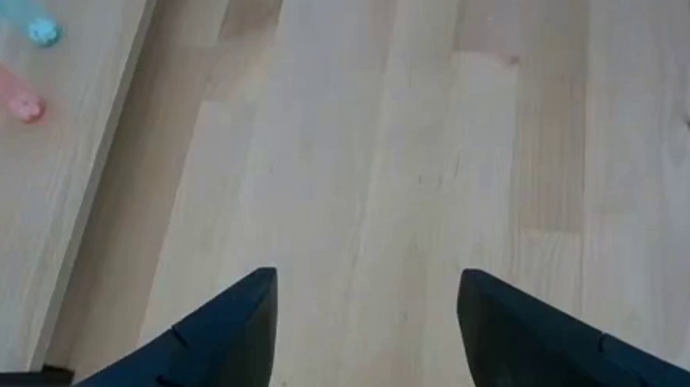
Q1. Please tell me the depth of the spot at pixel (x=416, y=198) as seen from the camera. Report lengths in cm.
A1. 34.8 cm.

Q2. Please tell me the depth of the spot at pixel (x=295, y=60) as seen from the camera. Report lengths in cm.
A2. 39.7 cm.

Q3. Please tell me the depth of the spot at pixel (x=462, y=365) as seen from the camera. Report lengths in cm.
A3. 30.9 cm.

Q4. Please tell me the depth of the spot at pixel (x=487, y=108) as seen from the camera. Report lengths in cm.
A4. 36.5 cm.

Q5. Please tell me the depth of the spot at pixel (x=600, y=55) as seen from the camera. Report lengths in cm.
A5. 36.9 cm.

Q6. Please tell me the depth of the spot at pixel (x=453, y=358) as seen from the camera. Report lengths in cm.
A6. 31.1 cm.

